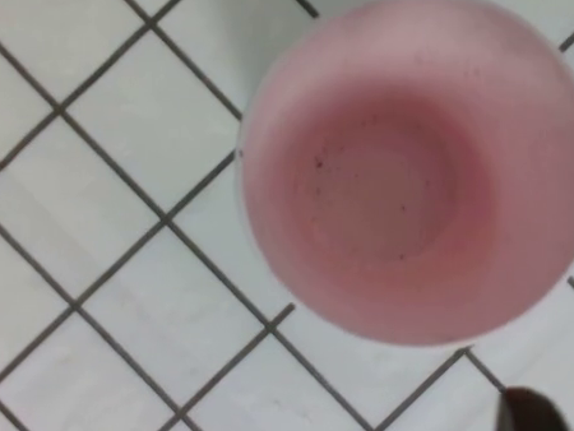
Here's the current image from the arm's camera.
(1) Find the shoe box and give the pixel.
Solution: shoe box not found
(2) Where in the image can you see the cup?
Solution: <416, 168>
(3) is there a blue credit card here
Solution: no
